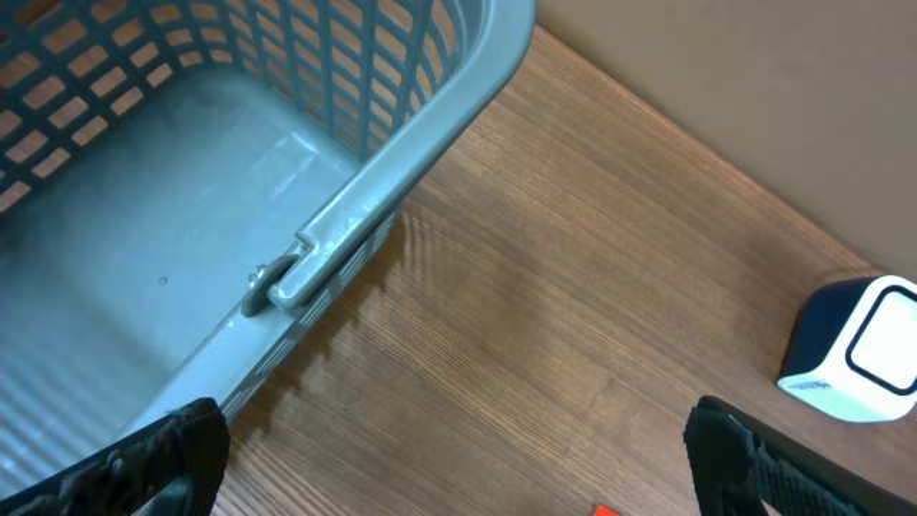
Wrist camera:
Q1. Can you tell how far the basket located at 227,129 is from the camera in millimeters?
A1. 404mm

Q2. is the gripper right of the basket located at 227,129
True or false?
A2. true

